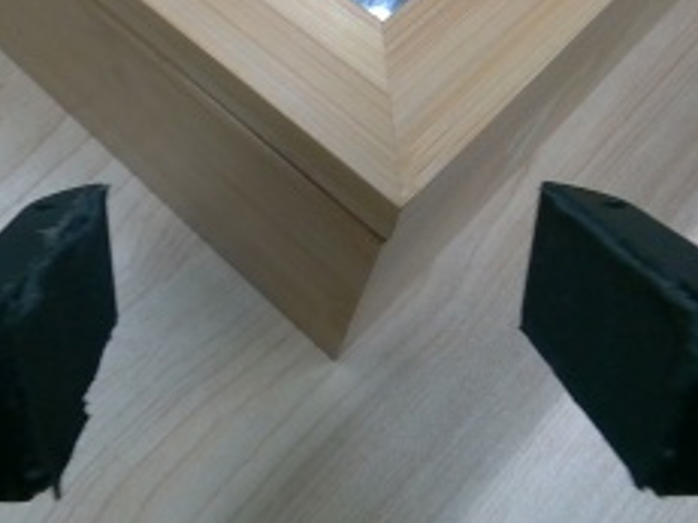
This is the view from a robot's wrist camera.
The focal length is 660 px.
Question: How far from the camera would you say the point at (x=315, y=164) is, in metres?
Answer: around 0.105 m

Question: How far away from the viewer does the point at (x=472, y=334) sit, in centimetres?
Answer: around 17.9 cm

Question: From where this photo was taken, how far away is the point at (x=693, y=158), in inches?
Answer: around 8.2 in

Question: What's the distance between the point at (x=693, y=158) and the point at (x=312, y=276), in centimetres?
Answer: around 13.7 cm

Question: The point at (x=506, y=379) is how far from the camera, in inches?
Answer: around 6.9 in

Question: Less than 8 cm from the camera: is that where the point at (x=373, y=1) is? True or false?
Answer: false

